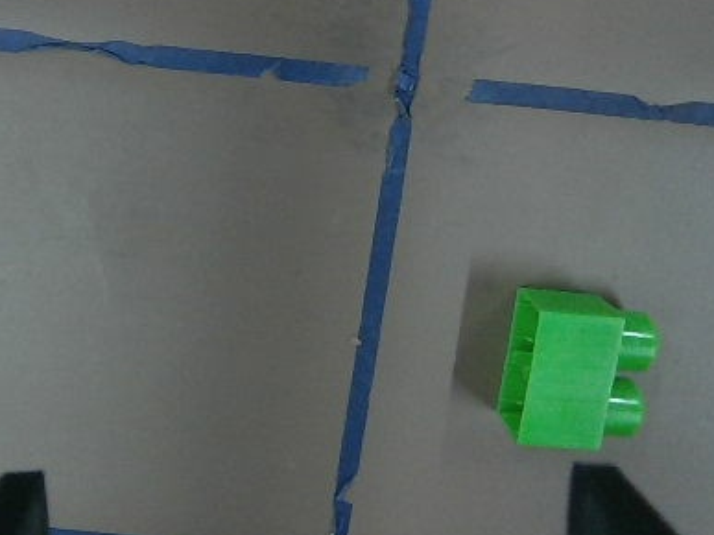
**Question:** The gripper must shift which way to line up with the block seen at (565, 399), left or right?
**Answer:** right

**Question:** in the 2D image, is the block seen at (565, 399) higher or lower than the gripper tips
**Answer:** higher

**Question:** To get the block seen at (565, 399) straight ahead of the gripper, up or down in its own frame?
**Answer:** down

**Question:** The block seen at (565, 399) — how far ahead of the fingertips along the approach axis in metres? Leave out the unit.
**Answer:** 0.206

